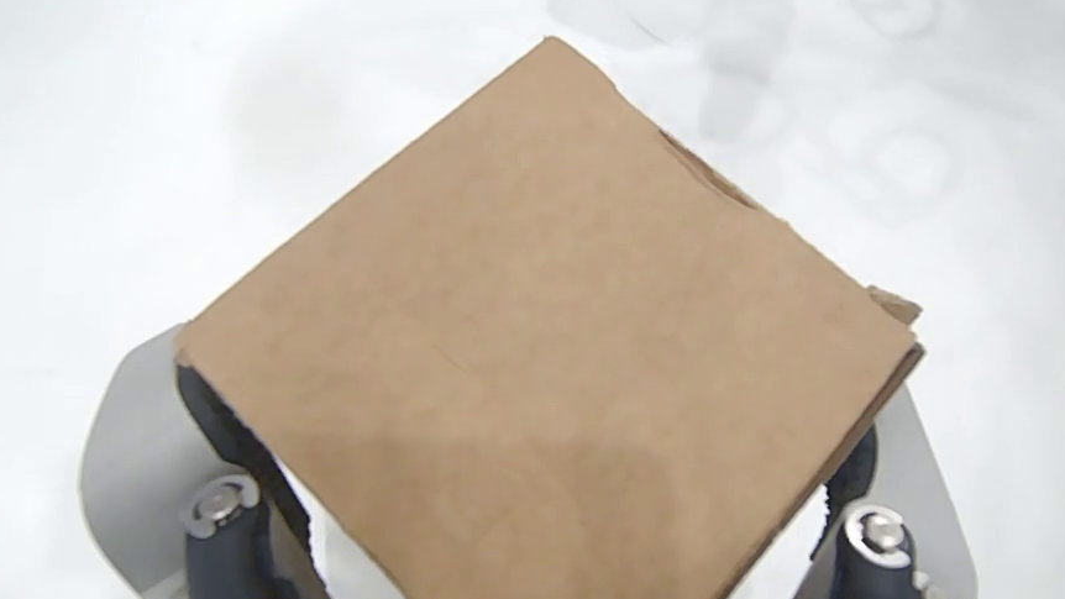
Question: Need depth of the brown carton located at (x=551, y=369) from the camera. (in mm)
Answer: 84 millimeters

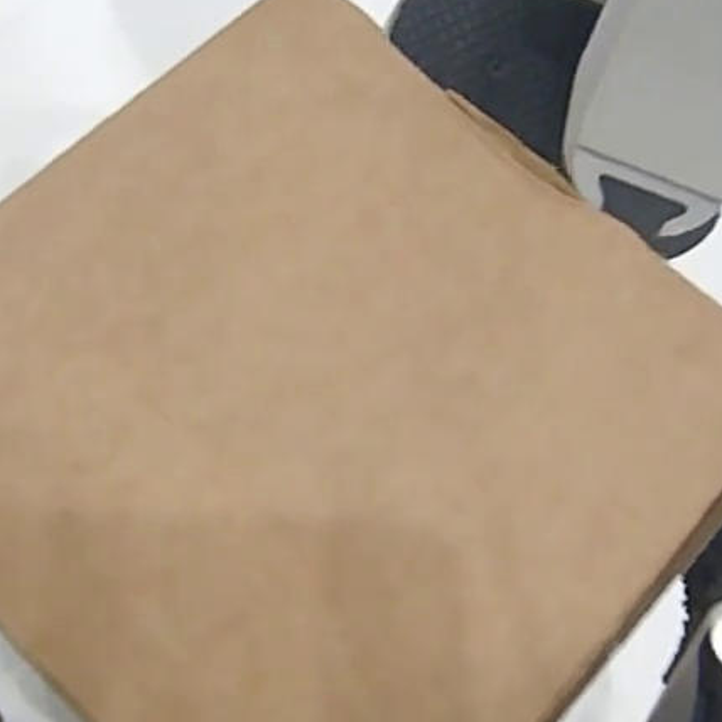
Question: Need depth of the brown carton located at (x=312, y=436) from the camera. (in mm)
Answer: 84 millimeters

